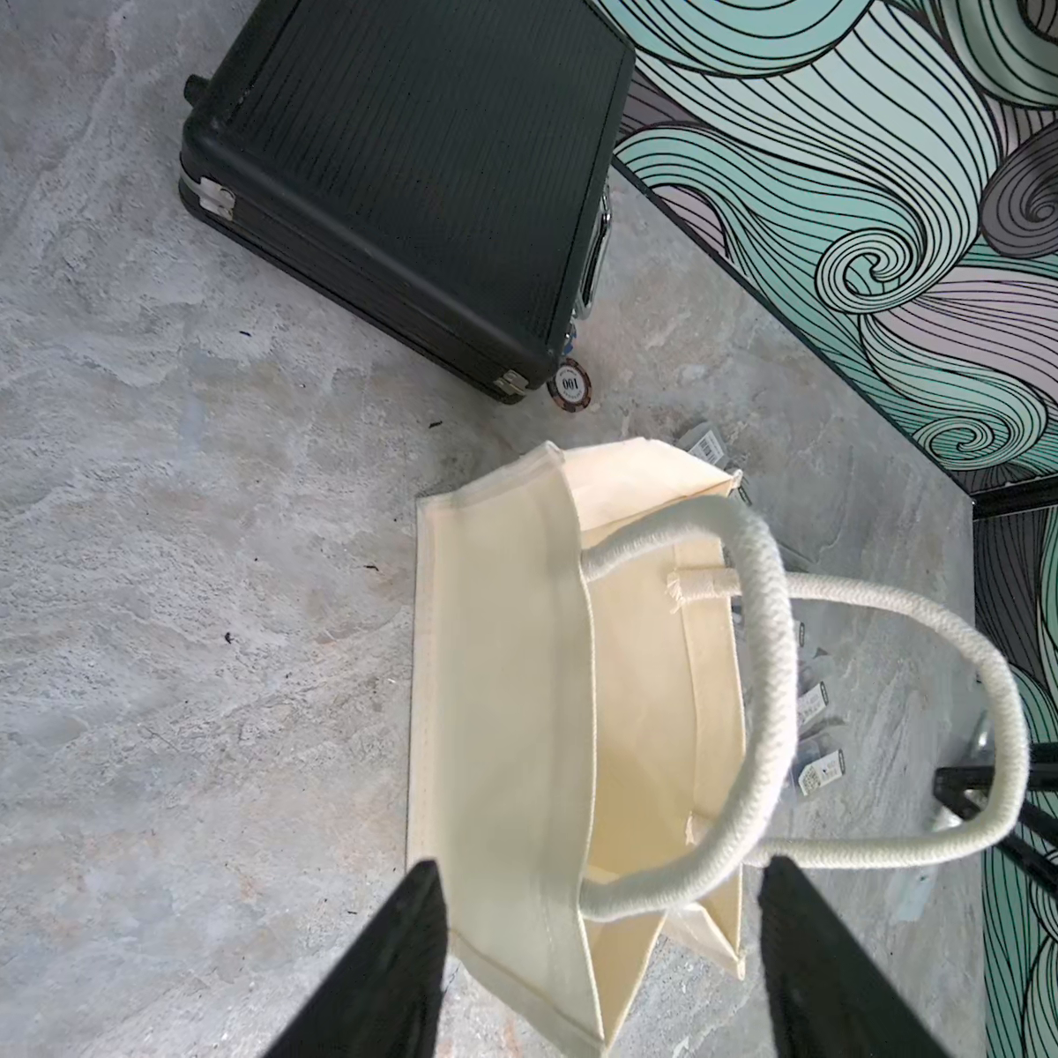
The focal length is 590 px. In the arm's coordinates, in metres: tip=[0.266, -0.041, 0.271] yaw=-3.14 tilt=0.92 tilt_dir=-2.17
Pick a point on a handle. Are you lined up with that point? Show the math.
Handle: pixel (733, 519)
Going straight down, the gripper lands at: (294, 755)
Offset right in the picture ~ 0.062 m
Offset up in the picture ~ 0.071 m
Picture right, in the arm's axes = (cos(yaw), sin(yaw)) = (cos(-3.14), sin(-3.14)) = (-1.000, -0.002)
Picture up, in the arm's axes = (-sin(yaw), cos(yaw)) = (0.002, -1.000)
Move = offset right * picture right + offset up * picture up = 0.062 * (-1.000, -0.002) + 0.071 * (0.002, -1.000) = (-0.062, -0.071) m
New position = tip + move = (0.266, -0.041) + (-0.062, -0.071) = (0.204, -0.112) m
Distance to move = sqrt((-0.062)**2 + (-0.071)**2) = 0.094 m
Lined up (within 0.02 m)? 0.094 >= 0.02, so no
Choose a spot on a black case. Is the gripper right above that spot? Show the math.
Black case: pixel (398, 148)
Going straight down, the gripper lands at: (294, 755)
Offset right in the picture ~ 0.008 m
Offset up in the picture ~ 0.312 m
Picture right, in the arm's axes = (cos(yaw), sin(yaw)) = (cos(-3.14), sin(-3.14)) = (-1.000, -0.002)
Picture up, in the arm's axes = (-sin(yaw), cos(yaw)) = (0.002, -1.000)
Move = offset right * picture right + offset up * picture up = 0.008 * (-1.000, -0.002) + 0.312 * (0.002, -1.000) = (-0.007, -0.312) m
New position = tip + move = (0.266, -0.041) + (-0.007, -0.312) = (0.259, -0.353) m
Distance to move = sqrt((-0.007)**2 + (-0.312)**2) = 0.312 m
Lined up (within 0.02 m)? 0.312 >= 0.02, so no
